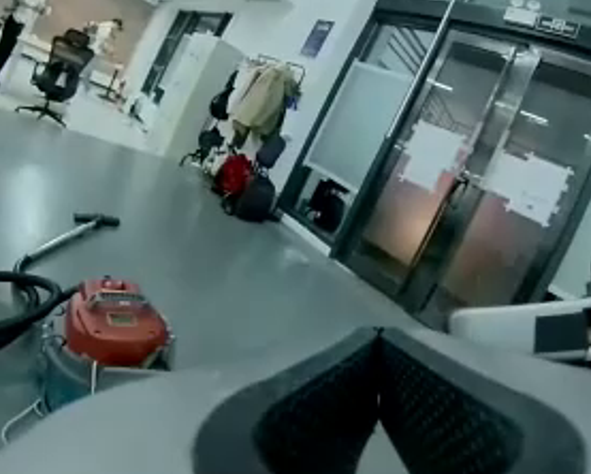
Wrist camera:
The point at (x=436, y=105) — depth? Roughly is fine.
The camera is 8 ft from the point at (x=436, y=105).
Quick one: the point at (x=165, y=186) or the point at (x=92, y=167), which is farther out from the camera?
It's the point at (x=165, y=186).
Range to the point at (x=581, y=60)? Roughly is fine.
Looks like 5 ft.
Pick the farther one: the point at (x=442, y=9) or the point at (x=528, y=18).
That would be the point at (x=442, y=9).
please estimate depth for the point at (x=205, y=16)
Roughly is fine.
19 ft from the camera.
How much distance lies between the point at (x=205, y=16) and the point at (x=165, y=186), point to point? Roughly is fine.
Looks like 16 ft.
